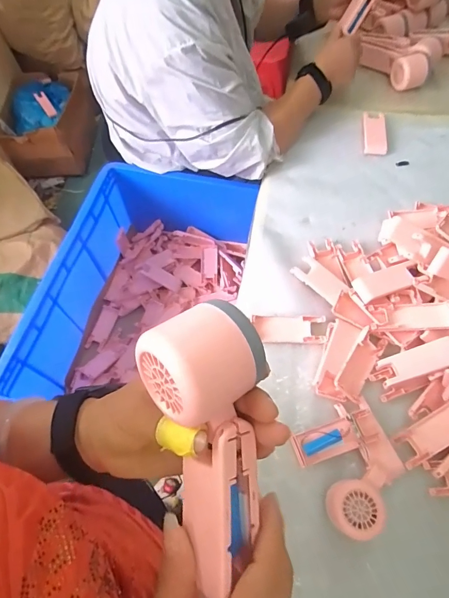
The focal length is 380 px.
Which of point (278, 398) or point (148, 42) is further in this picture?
point (148, 42)

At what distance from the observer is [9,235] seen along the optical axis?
1.348m

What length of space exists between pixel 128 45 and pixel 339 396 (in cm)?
60.1

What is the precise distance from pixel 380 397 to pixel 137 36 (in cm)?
61.8

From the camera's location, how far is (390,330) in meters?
0.520

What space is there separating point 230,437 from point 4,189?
4.966ft

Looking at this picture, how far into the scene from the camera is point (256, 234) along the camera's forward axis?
0.627 metres

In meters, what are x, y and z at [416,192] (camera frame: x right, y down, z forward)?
(0.337, -0.188, 0.670)

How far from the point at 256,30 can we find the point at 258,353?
36.15 inches

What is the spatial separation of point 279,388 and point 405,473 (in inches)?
7.00

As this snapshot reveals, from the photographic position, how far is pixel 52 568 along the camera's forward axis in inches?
8.71

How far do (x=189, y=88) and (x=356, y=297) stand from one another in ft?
1.336

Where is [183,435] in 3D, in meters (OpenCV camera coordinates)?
(-0.023, 0.077, 0.214)

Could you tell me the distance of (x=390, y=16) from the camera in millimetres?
823

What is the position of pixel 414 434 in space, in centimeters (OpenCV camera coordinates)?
(23.7, 16.9, 47.7)

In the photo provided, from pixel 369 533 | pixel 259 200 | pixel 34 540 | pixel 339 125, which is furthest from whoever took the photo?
pixel 339 125

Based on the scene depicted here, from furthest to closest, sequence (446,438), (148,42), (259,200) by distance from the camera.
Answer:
(259,200), (148,42), (446,438)

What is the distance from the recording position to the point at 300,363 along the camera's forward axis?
0.525 metres

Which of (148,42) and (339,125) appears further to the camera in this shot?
(339,125)

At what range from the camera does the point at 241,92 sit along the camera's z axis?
62.2cm

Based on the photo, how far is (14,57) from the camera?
1.633 metres

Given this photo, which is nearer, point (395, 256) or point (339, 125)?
point (395, 256)

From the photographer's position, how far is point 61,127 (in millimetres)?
1449
